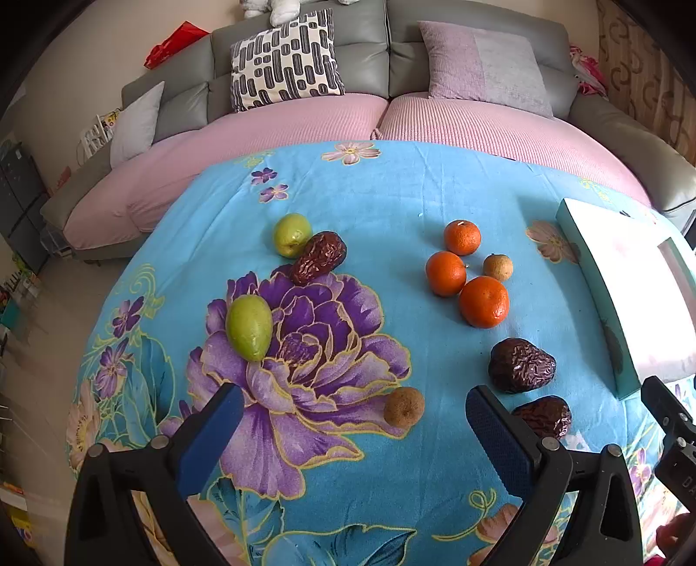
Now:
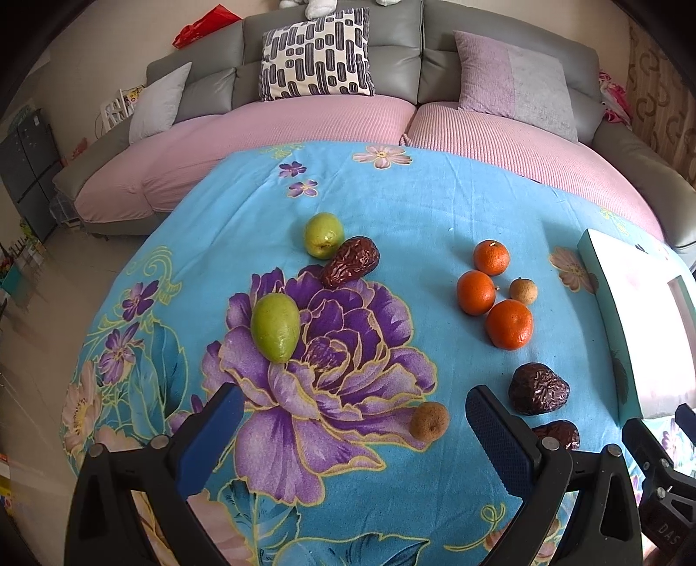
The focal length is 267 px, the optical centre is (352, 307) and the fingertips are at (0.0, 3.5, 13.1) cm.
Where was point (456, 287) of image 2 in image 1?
[425, 270]
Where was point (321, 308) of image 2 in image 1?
[292, 305]
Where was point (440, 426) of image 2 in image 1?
[413, 410]
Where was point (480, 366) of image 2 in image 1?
[456, 347]
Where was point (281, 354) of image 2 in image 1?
[254, 352]
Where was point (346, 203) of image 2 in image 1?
[315, 202]
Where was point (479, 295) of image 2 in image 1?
[448, 275]
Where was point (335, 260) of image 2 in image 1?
[301, 257]
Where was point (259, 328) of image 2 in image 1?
[231, 330]
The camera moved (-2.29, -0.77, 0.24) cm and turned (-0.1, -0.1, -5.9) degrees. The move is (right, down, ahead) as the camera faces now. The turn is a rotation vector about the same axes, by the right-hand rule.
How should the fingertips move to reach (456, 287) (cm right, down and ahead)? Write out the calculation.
In image 1: (425, 270)
Lens distortion: too large to triangulate
Estimated depth ≈ 20.2 cm
Right of the camera ≈ 8.3 cm
Down from the camera ≈ -1.6 cm
From the fingertips = (right, down, depth) − fingertips = (8.3, -1.6, 20.2) − (0.0, 3.5, 13.1) = (8.3, -5.1, 7.1) cm
Would closing now pinch that exact spot? no
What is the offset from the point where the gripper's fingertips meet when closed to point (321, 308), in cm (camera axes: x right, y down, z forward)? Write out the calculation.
In image 1: (292, 305)
Lens distortion: small
Corrected for the turn = (292, 305) rotated by (0.1, 0.1, 5.9) degrees = (293, 298)
Disparity in x = 293 − 321 = -28 px
Pixels from centre = 293 − 352 = -59 px
Depth = (focal length × move right − pixels from centre × move ahead) ÷ disparity = (267 × (-2.29) − (-59) × 0.24) ÷ (-28) = (-611.43 − (-14.16)) ÷ (-28) = -597.27 ÷ (-28) = 21.3 cm
Right of the camera = (x − centre x) × depth ÷ focal length = (321 − 352) × 21.3 ÷ 267 = -2.5 cm
Down from the camera = (y − centre y) × depth ÷ focal length = (308 − 307) × 21.3 ÷ 267 = 0.1 cm
From the fingertips = (right, down, depth) − fingertips = (-2.5, 0.1, 21.3) − (0.0, 3.5, 13.1) = (-2.5, -3.4, 8.2) cm
Would closing now pinch that exact spot? no
